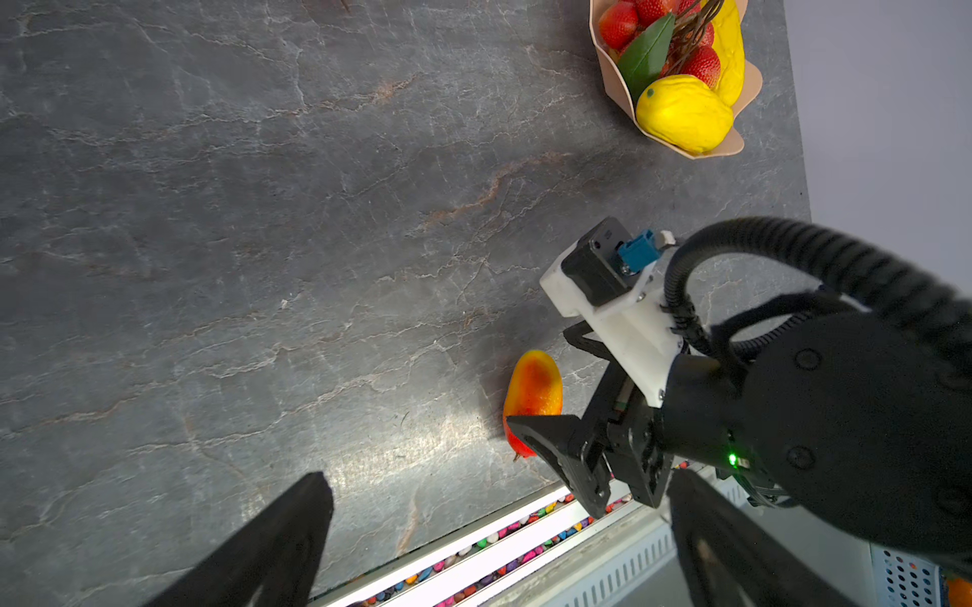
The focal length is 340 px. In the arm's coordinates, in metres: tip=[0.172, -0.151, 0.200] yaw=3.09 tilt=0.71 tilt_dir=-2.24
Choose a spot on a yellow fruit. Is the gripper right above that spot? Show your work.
Yellow fruit: at (683, 112)
Spot straight below the gripper: (376, 391)
Error right in the picture ≈ 0.248 m
Error up in the picture ≈ 0.228 m
Picture right, in the arm's axes = (cos(yaw), sin(yaw)) = (cos(3.09), sin(3.09)) = (-0.999, 0.052)
Picture up, in the arm's axes = (-sin(yaw), cos(yaw)) = (-0.052, -0.999)
Move = error right × picture right + error up × picture up = 0.248 × (-0.999, 0.052) + 0.228 × (-0.052, -0.999) = (-0.260, -0.215) m
Goal = tip + move = (0.172, -0.151) + (-0.260, -0.215) = (-0.088, -0.366) m
Distance to move = √((-0.260)² + (-0.215)²) = 0.337 m
Lined up (within 0.02 m)? 0.337 ≥ 0.02, so no
